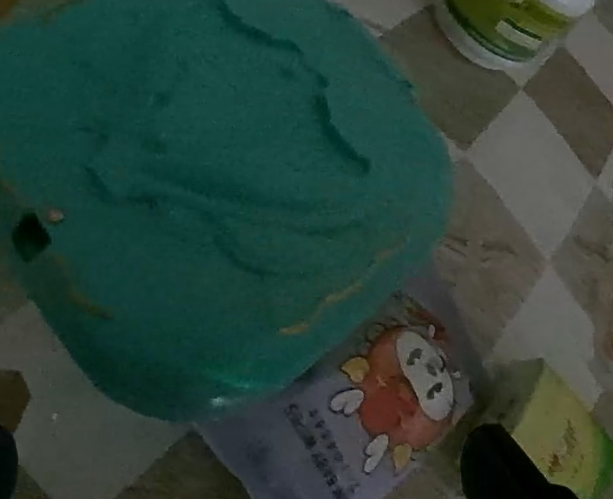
the point at (221, 123) depth estimate (centimeters) = 8
Euclidean distance the point at (428, 130) to the point at (221, 274) (centimeters) = 5
the point at (395, 196) depth (from camera) (centimeters) = 9
viewer distance to the point at (291, 414) (centimeters) = 14
deeper object, the point at (432, 411) vs the point at (428, 130) = point at (432, 411)
